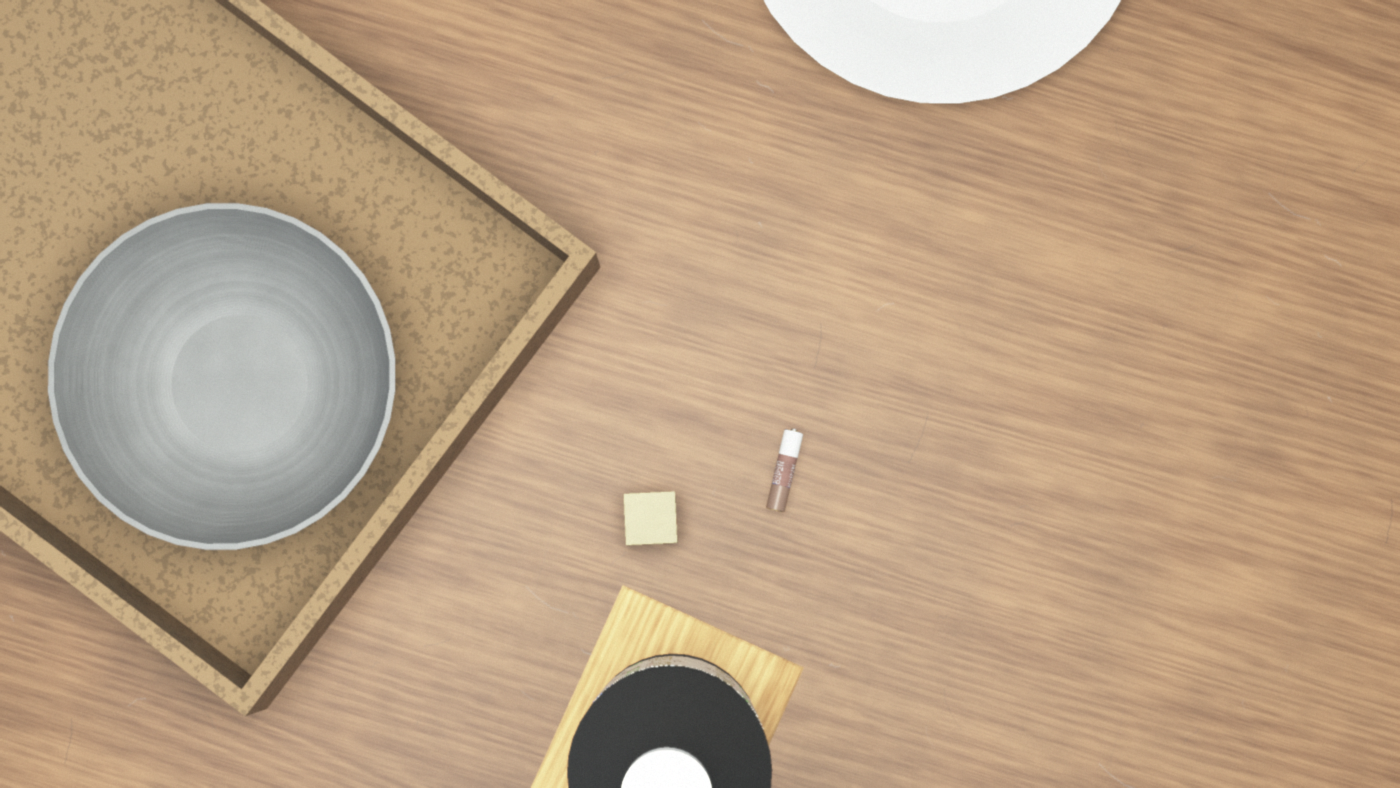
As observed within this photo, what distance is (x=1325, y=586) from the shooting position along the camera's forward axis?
155.2 centimetres

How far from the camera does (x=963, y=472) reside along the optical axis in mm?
1555

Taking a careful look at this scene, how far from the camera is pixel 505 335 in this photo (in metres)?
1.557

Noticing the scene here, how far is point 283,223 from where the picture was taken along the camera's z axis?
4.924 ft

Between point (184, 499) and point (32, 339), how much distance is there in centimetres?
12.6

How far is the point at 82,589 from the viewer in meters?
1.476

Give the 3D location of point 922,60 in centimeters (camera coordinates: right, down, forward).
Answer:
(12.1, -18.1, 155.6)

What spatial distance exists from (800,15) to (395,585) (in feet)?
1.244

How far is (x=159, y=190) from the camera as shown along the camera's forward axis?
1.561 metres

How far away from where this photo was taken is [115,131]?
1563mm

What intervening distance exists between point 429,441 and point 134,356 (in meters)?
0.182

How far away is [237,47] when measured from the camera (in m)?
1.566

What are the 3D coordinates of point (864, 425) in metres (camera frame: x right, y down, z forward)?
(0.090, 0.017, 1.557)

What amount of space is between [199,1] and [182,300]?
16.6 cm

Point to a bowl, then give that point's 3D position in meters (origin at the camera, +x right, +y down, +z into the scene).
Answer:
(221, 376), at (-0.259, -0.009, 1.551)
